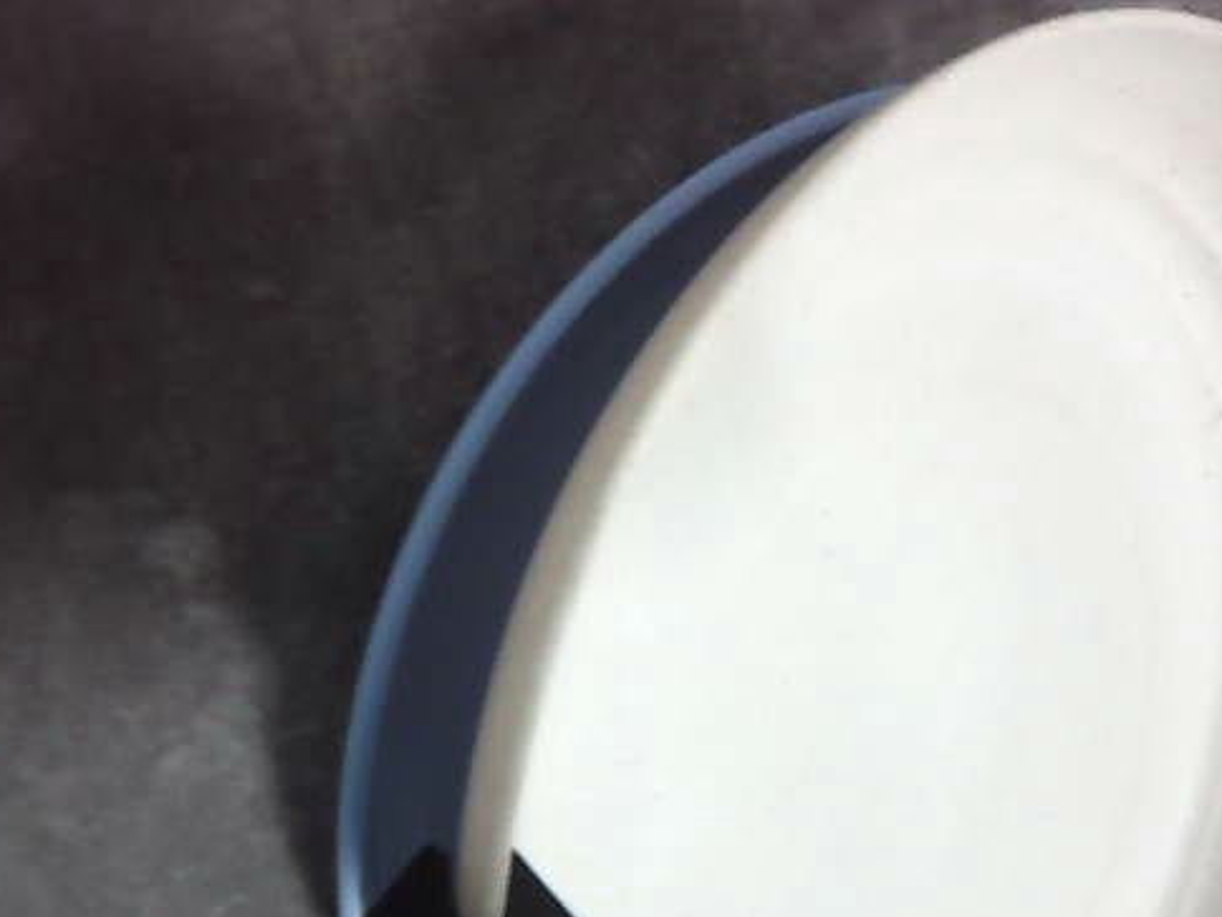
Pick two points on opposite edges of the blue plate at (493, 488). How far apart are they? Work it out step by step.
Real span: about 12.2 cm
Opposite edges: (338, 845), (739, 146)
Apparent span = sqrt((739 - 338)^2 + (845 - 146)^2) = 806 px
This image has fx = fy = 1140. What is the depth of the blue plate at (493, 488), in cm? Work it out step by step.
Distance from the camera = focal length * real span / apparent span = 1140 * 12.2 / 806 = 17.3 cm
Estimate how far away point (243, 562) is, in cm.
16.0
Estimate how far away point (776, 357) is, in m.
0.125
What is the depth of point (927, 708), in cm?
16.2
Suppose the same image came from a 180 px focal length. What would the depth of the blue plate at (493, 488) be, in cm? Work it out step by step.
Distance from the camera = focal length * real span / apparent span = 180 * 12.2 / 806 = 2.7 cm
